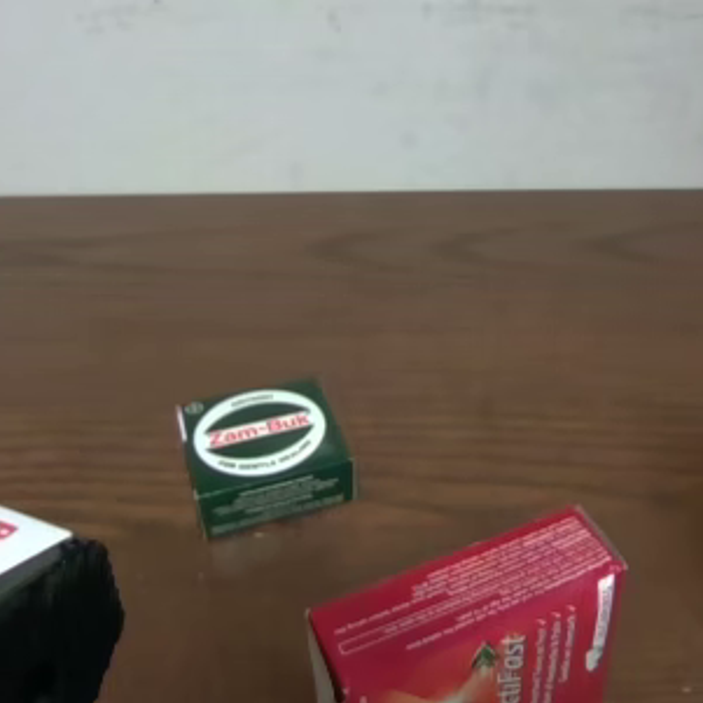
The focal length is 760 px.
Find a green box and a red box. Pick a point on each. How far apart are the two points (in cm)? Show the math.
Green box: pixel (269, 458), depth ~ 31.4 cm
Red box: pixel (470, 641), depth ~ 19.6 cm
Offset in the image plane ~ 8.5 cm
Depth offset = 31.4 - 19.6 = 11.8 cm
Straight-line distance = sqrt(offset in the image plane**2 + depth offset**2) = sqrt(8.5**2 + 11.8**2) = 14.5 cm
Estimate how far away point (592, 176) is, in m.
0.623
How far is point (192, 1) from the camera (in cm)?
53.3
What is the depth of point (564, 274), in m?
0.507
